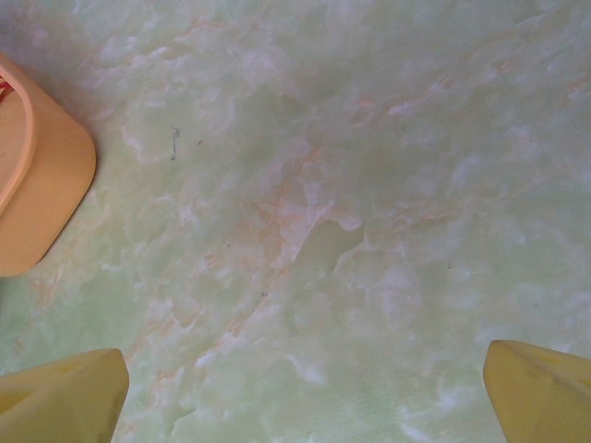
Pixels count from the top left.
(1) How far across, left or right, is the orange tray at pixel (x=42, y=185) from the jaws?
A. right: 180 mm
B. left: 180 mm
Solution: B. left: 180 mm
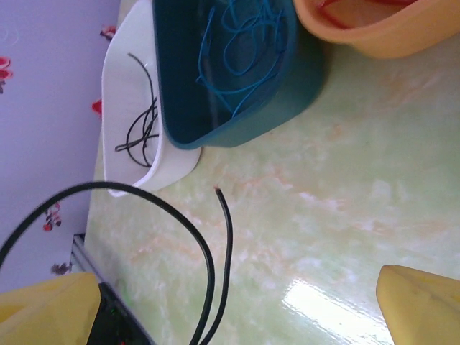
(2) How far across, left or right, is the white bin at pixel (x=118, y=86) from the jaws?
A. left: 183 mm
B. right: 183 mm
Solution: A. left: 183 mm
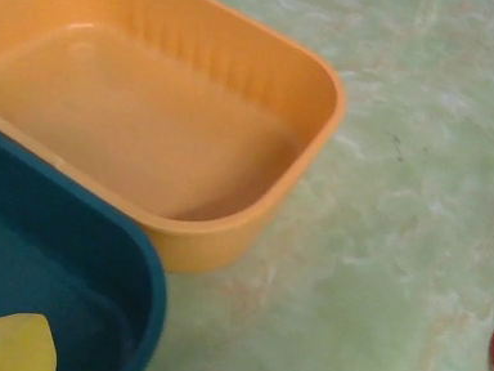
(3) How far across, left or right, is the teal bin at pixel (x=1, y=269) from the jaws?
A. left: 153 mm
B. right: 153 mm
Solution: A. left: 153 mm
